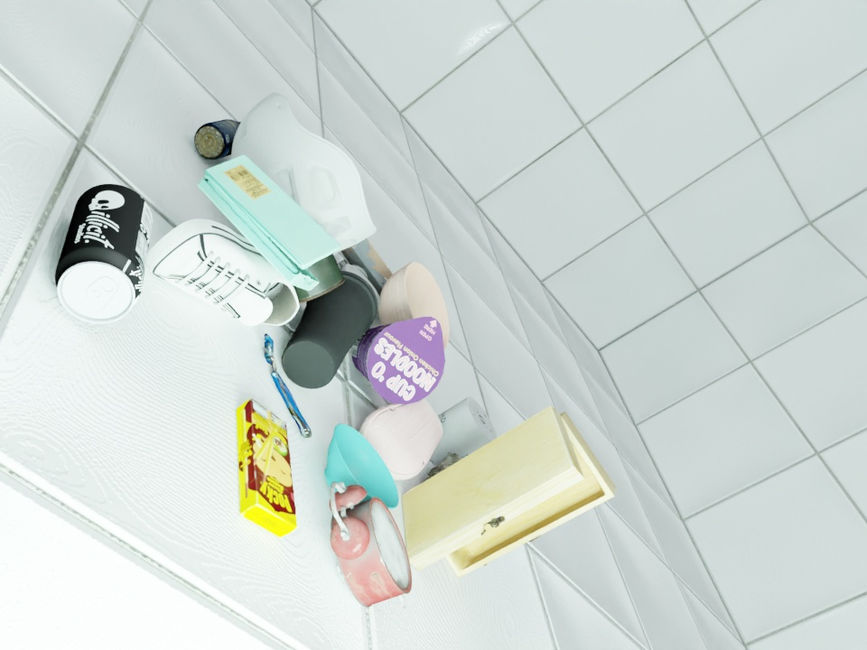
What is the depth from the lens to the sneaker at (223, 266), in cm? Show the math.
Edges: (160, 238), (297, 313)
Actual size across the line of sight ≈ 18.7 cm
Size in the image = √((297 − 160)² + (313 − 238)²) = 156 px
Focal length ≈ 830 px
Distance from the camera = focal length × actual size / size in the image = 830 × 18.7 / 156 = 99.5 cm
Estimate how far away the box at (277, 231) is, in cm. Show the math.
Edges: (205, 170), (319, 284)
Actual size across the line of sight ≈ 19.5 cm
Size in the image = √((319 − 205)² + (284 − 170)²) = 161 px
Distance from the camera = focal length × actual size / size in the image = 830 × 19.5 / 161 = 100.5 cm
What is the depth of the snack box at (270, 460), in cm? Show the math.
Edges: (256, 403), (270, 532)
Actual size across the line of sight ≈ 13.9 cm
Size in the image = √((270 − 256)² + (532 − 403)²) = 130 px
Distance from the camera = focal length × actual size / size in the image = 830 × 13.9 / 130 = 88.7 cm
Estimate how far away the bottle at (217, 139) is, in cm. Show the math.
Edges: (193, 137), (234, 137)
Actual size across the line of sight ≈ 6.5 cm
Size in the image = 234 − 193 = 41 px
Distance from the camera = focal length × actual size / size in the image = 830 × 6.5 / 41 = 131.6 cm
